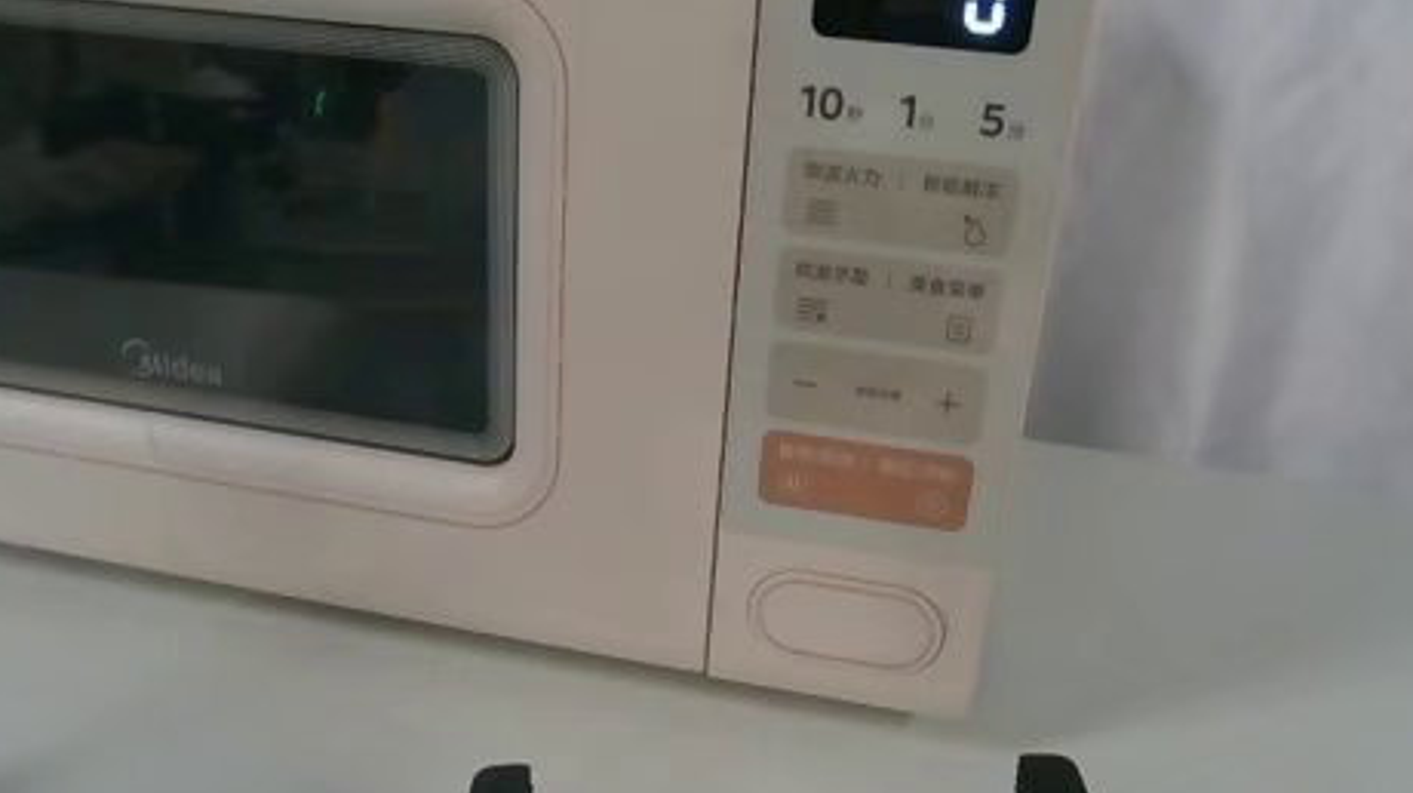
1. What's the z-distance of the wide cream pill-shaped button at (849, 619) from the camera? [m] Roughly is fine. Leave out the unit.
0.35
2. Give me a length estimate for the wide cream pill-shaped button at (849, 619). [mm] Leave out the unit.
57
